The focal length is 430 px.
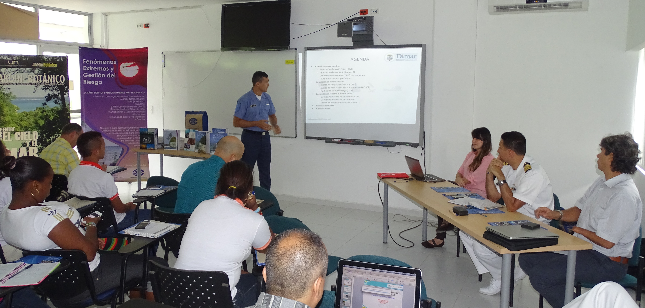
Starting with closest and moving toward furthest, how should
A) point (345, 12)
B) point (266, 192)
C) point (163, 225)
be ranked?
point (163, 225)
point (266, 192)
point (345, 12)

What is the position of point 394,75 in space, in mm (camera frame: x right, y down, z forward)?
(902, -978, 5352)

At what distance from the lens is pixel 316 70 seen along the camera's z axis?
228 inches

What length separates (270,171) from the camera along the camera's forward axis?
6305 mm

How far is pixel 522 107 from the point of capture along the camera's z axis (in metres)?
4.79

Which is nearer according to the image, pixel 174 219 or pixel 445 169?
pixel 174 219

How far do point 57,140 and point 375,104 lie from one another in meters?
3.60

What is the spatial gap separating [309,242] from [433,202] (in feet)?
6.94

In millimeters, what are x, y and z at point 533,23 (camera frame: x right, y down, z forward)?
(2302, -1429, 4664)

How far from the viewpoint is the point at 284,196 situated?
6.32m

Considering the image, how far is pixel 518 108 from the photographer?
15.8 ft

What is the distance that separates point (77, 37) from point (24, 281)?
6.69 meters

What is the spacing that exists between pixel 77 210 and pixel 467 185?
10.8ft

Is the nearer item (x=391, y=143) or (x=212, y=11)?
(x=391, y=143)

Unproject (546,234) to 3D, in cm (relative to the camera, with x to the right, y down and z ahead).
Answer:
(123, 44, 234)

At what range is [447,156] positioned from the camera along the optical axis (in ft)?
17.0

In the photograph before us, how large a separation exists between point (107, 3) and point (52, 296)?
559cm

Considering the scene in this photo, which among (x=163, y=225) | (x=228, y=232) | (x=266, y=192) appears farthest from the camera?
(x=266, y=192)

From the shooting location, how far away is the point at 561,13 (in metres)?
4.55

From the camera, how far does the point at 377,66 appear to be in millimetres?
5422

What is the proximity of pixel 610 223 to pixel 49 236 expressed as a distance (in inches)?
121

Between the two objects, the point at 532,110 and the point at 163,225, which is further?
the point at 532,110

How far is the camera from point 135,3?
6.53 m
